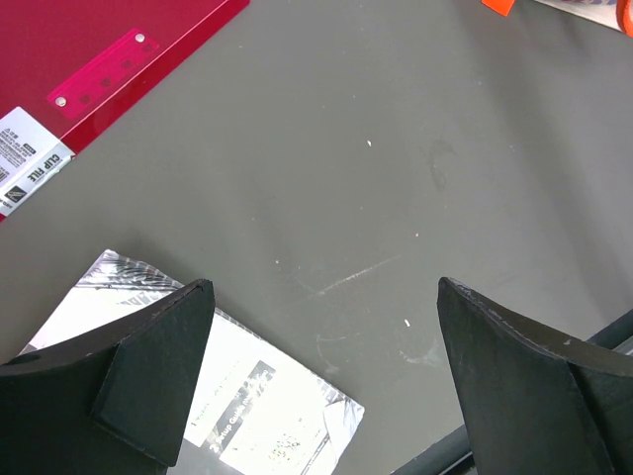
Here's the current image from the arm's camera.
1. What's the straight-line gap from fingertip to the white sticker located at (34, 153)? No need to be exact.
approximately 29 centimeters
